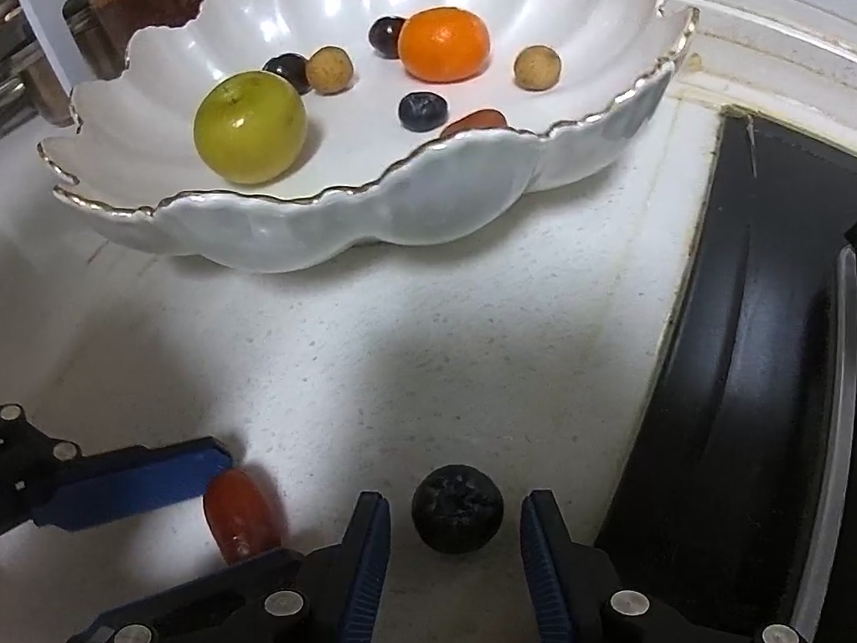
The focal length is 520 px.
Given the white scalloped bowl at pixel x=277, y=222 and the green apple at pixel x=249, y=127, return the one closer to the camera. the white scalloped bowl
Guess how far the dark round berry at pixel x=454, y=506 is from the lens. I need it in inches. 4.7 in
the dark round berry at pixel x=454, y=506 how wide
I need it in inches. 0.9 in
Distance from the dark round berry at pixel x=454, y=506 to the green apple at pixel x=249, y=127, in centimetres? 15.5 cm
